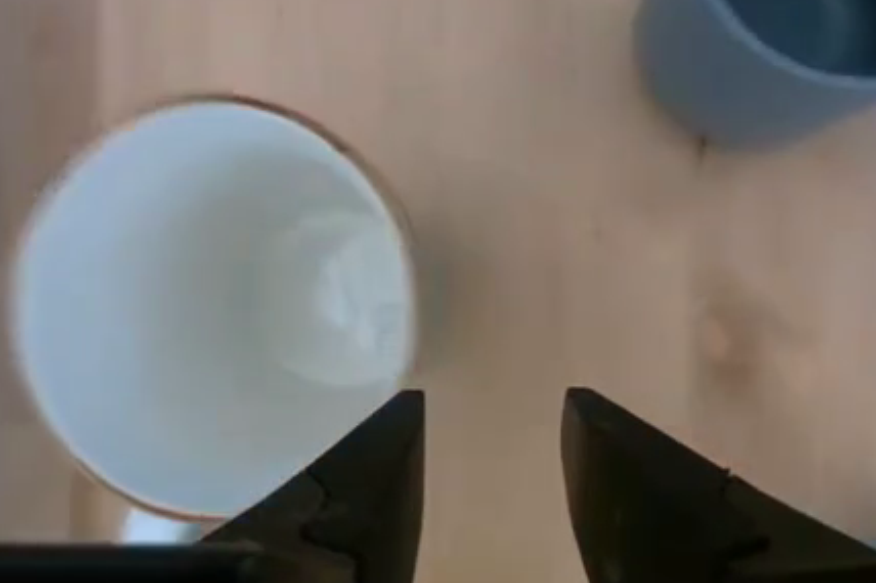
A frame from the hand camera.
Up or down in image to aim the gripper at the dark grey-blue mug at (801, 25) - up
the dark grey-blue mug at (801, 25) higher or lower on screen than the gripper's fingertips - higher
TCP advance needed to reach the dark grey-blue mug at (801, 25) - 157mm
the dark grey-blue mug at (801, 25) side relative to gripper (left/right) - right
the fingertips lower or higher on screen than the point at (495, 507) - higher
